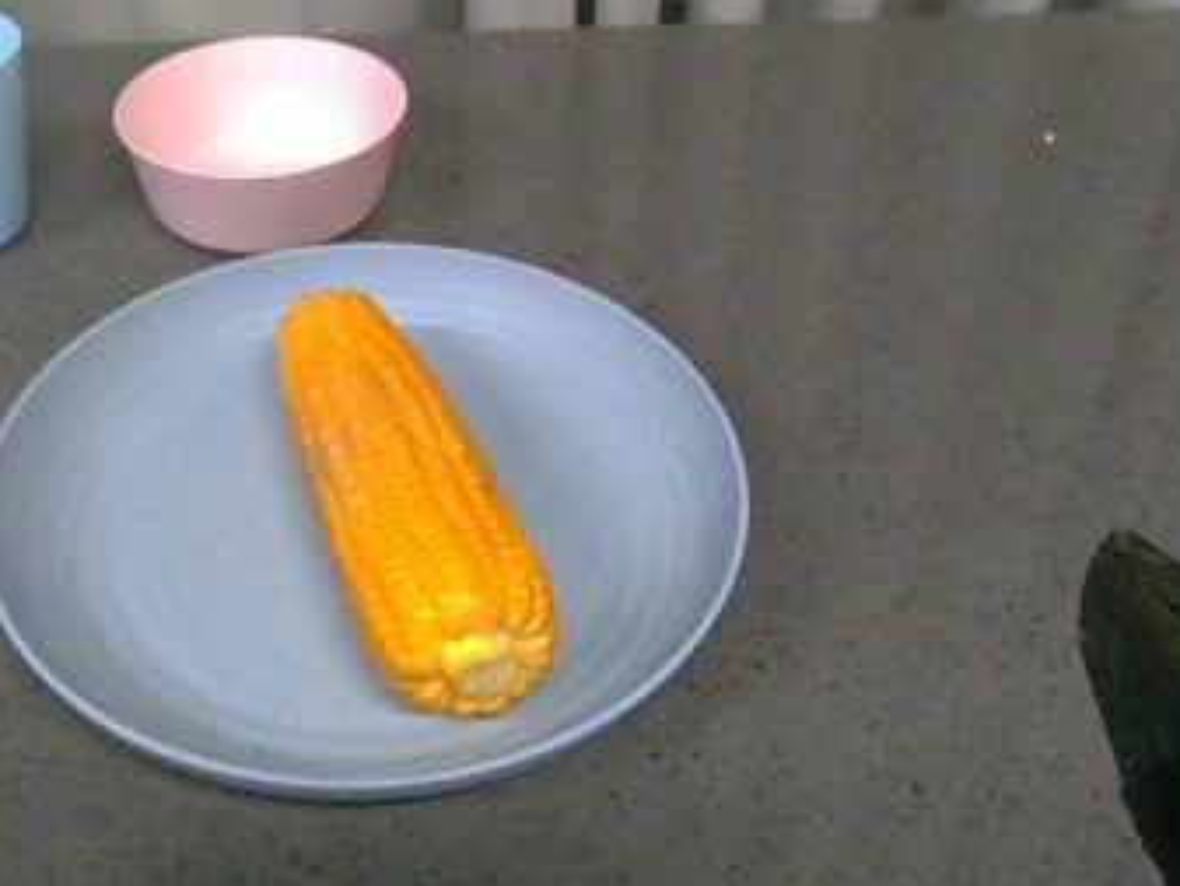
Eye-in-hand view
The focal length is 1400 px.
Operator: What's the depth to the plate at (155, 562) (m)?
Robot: 0.409 meters.
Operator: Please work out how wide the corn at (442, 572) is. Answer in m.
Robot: 0.048 meters.
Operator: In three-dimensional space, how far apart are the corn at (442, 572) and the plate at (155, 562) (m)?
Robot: 0.101 meters.
